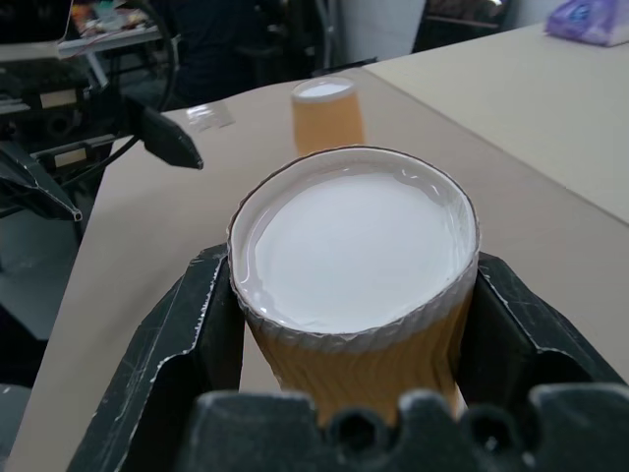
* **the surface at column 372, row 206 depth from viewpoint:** 9.2 cm
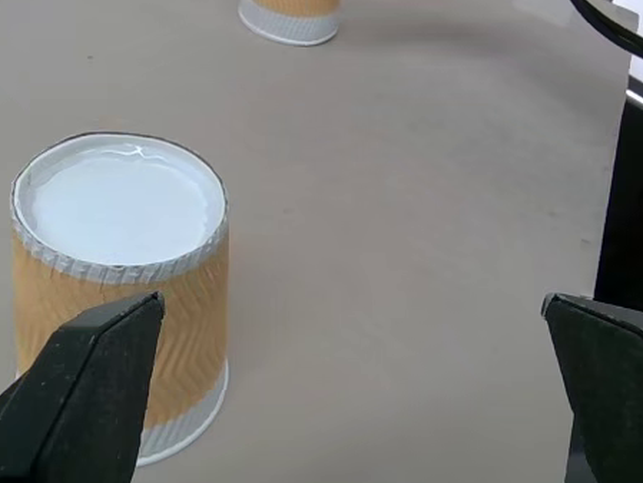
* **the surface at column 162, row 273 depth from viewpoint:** 13.6 cm
